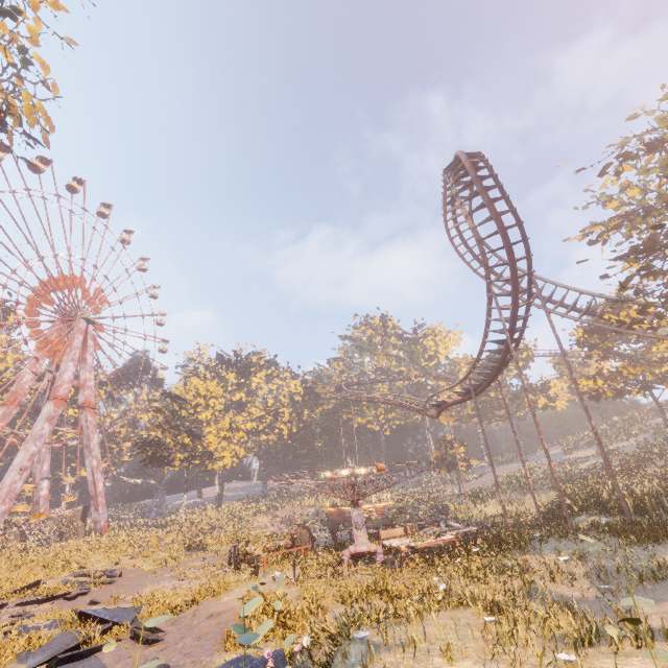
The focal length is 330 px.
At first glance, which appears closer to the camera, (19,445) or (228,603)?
(228,603)

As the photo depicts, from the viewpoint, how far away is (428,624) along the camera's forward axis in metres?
6.63

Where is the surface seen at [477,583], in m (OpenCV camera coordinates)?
(4.03, 7.02, 9.38)

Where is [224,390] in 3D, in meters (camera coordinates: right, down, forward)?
(-20.57, 10.73, 63.00)

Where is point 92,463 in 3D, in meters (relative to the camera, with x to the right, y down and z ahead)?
(-30.02, 16.15, 41.50)

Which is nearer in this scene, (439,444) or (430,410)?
(430,410)

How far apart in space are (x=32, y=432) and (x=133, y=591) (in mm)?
30489

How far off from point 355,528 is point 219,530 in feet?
114

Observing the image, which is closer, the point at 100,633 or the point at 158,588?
the point at 100,633

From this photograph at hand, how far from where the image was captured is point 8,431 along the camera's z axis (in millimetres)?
38375

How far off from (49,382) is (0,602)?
1376 inches

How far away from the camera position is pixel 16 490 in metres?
31.7

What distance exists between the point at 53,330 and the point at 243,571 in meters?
42.0

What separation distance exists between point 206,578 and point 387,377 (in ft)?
200

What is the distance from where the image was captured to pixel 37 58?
16.8m

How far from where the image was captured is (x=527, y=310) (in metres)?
19.1

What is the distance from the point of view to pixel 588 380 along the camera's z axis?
114ft

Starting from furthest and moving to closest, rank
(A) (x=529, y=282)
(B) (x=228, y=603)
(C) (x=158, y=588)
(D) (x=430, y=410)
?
(D) (x=430, y=410) → (A) (x=529, y=282) → (C) (x=158, y=588) → (B) (x=228, y=603)

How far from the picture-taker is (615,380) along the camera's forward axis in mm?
32750

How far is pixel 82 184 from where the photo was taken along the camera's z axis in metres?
50.5

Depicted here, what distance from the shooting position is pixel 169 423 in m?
46.4

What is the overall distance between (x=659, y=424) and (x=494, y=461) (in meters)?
26.6

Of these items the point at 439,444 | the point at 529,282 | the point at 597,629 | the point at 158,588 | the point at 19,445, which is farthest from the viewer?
the point at 19,445
